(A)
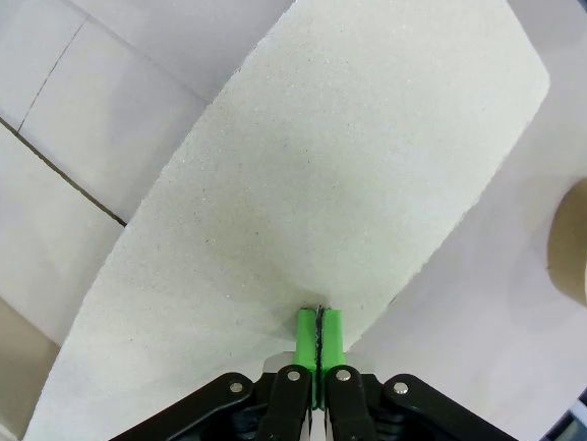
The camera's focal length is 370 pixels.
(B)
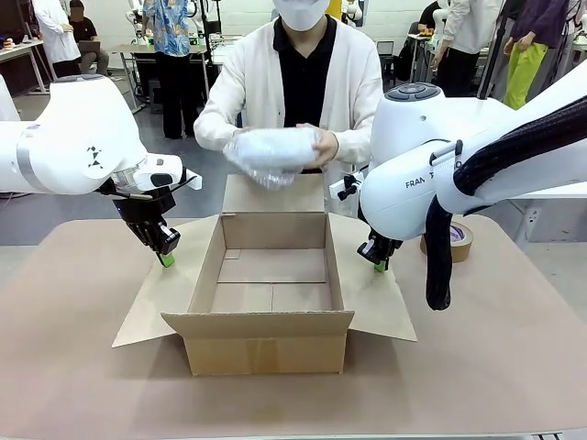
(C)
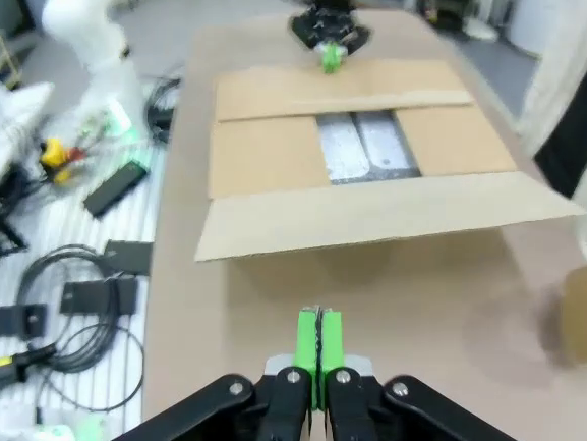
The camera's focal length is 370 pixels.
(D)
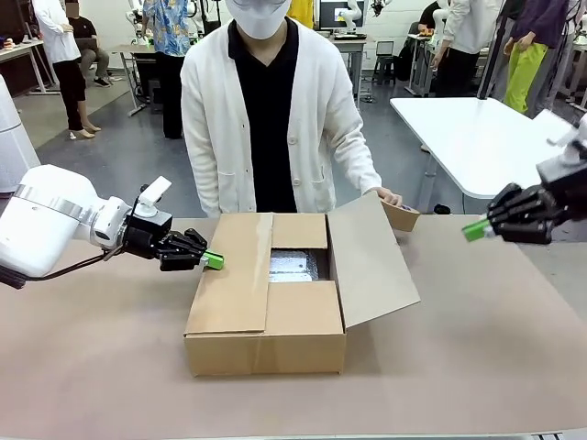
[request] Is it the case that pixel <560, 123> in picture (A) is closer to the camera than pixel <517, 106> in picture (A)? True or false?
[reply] False
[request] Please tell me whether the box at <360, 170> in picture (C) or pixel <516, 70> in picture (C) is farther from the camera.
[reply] pixel <516, 70> in picture (C)
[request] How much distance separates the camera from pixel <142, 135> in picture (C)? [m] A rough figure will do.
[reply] 0.79
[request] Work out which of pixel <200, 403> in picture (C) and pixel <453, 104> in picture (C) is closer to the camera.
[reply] pixel <200, 403> in picture (C)
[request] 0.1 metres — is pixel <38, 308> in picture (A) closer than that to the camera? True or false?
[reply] False
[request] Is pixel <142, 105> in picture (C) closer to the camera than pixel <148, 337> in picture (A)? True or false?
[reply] False
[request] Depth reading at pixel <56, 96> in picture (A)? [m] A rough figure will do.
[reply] 0.20
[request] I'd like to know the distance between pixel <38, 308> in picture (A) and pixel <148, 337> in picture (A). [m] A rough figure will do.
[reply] 0.16
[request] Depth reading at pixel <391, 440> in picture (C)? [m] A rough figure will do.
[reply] 0.10
